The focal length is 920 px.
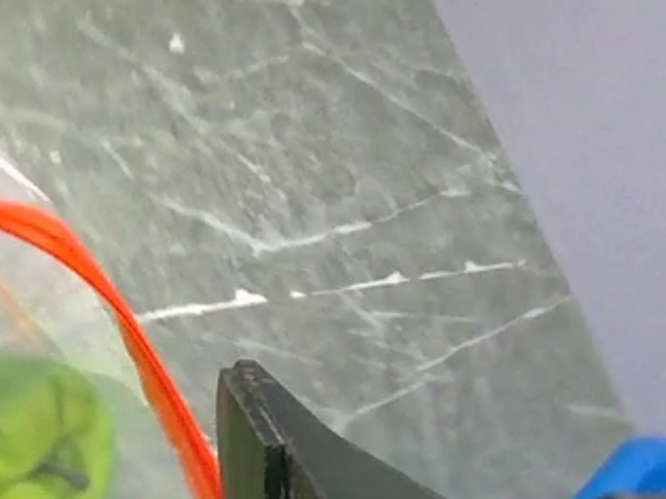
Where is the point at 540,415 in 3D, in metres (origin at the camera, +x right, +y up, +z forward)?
(0.130, -0.109, 0.639)

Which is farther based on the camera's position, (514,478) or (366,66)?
(366,66)

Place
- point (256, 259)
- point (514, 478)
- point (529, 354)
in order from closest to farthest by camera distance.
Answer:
1. point (256, 259)
2. point (514, 478)
3. point (529, 354)

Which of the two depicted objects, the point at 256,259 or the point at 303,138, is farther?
the point at 303,138

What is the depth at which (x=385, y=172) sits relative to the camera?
65.6cm

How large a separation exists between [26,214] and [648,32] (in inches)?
22.41

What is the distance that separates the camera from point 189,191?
54.2cm

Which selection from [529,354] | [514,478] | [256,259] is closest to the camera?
[256,259]

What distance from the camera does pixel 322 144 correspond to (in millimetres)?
630

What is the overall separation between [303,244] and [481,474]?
0.175 m

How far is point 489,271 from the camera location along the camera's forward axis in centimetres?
67.3

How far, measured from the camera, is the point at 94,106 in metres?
0.525

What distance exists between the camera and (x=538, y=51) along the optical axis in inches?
28.76

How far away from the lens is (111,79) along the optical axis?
543mm

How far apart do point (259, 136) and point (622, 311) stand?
0.291 m

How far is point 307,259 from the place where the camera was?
57.5 centimetres

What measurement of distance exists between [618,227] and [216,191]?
0.986 ft

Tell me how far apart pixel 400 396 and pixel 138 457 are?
0.184 m

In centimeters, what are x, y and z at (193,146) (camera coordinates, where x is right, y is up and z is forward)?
(-8.6, 6.3, 55.9)

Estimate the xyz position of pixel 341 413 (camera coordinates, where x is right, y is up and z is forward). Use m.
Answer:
(0.003, -0.094, 0.538)

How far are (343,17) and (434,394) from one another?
11.48 inches

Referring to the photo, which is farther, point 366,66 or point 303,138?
point 366,66

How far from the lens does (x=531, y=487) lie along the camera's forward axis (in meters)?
0.605
